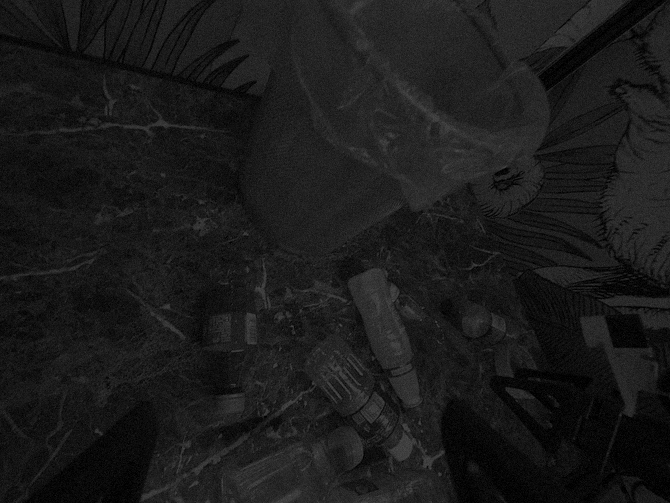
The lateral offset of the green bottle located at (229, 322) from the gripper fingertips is 2.7 in left.
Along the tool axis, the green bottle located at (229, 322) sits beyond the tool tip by 7.3 in.
